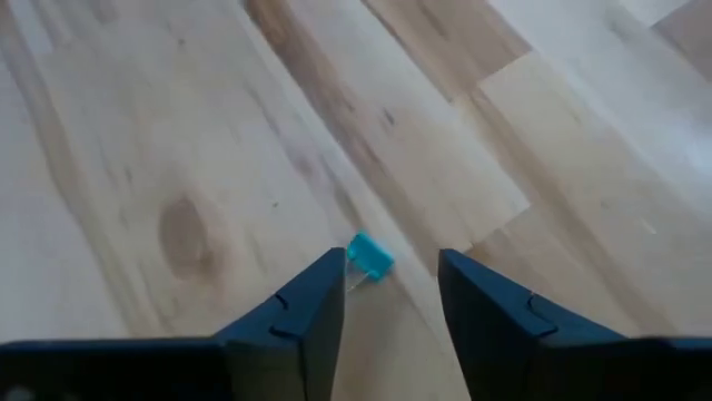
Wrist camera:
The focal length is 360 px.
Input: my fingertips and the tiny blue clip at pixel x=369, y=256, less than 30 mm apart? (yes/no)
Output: Yes
